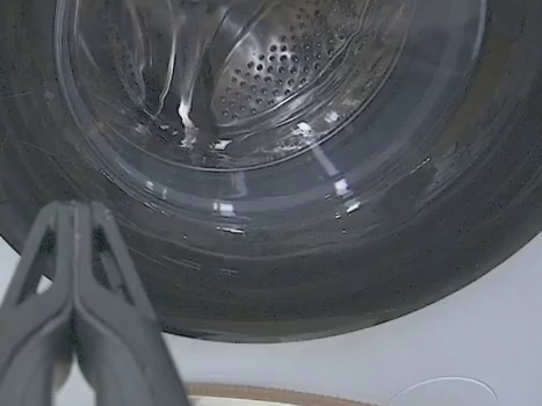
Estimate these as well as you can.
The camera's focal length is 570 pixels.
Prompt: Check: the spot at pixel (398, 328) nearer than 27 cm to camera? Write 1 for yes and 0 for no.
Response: 0

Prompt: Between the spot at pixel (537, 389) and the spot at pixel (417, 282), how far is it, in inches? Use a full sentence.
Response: The distance of the spot at pixel (417, 282) from the spot at pixel (537, 389) is about 9.5 in.

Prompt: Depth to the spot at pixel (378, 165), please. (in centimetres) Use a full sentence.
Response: The spot at pixel (378, 165) appears at a camera distance of 51.1 cm.

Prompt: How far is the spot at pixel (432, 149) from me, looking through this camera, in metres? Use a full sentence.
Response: The camera is separated from the spot at pixel (432, 149) by 0.491 m.

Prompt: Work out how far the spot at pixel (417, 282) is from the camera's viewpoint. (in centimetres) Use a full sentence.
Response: Relative to the camera, the spot at pixel (417, 282) sits at a depth of 50.6 cm.

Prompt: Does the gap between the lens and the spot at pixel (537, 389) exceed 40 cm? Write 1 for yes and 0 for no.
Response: 1

